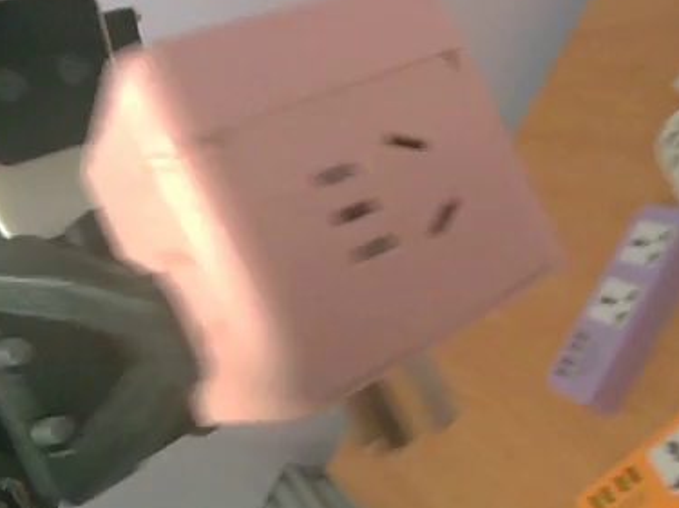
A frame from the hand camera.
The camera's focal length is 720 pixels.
Question: Planning a pinch grasp on the pink adaptor: how wide is it?
1. 7.2 cm 2. 4.0 cm
Answer: 1

Question: How far into the scene is the pink adaptor, counting from the camera?
1. 16.8 cm 2. 37.4 cm 3. 11.2 cm 4. 25.0 cm
Answer: 3

